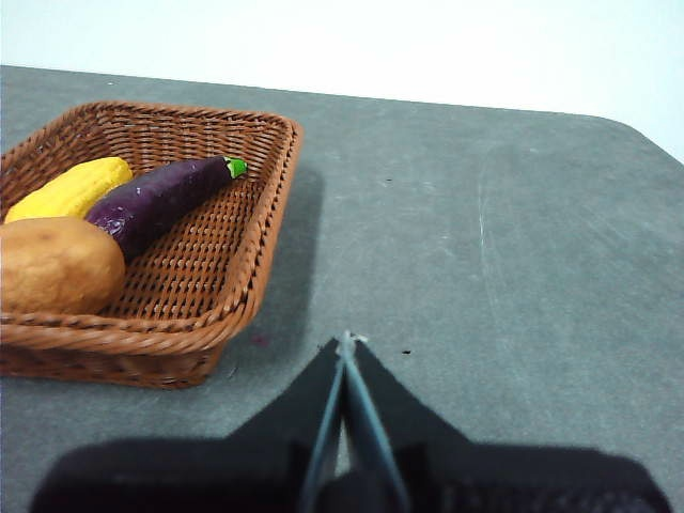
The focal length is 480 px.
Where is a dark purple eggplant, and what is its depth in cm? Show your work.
Position in the image: (161, 196)
Endpoints: (150, 171), (184, 216)
Size in pixels = √((184 - 150)² + (216 - 171)²) = 56 px
True size ≈ 3.9 cm
Depth = focal length · true size / size in pixels = 480 · 3.9 / 56 = 33.4 cm
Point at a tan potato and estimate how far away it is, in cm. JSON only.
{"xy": [57, 265], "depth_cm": 24.0}
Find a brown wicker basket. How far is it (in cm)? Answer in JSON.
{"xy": [170, 278], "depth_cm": 31.5}
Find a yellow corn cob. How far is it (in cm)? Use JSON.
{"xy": [72, 187], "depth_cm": 31.9}
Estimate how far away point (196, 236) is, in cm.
35.6
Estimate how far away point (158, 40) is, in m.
0.671
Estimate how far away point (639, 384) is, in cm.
29.1
